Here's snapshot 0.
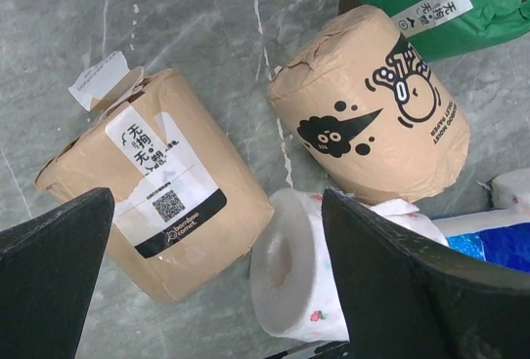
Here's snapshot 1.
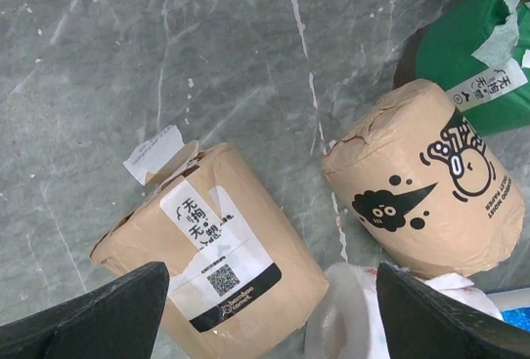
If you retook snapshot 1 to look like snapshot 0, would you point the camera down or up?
down
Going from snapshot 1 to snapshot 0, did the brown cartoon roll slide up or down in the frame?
up
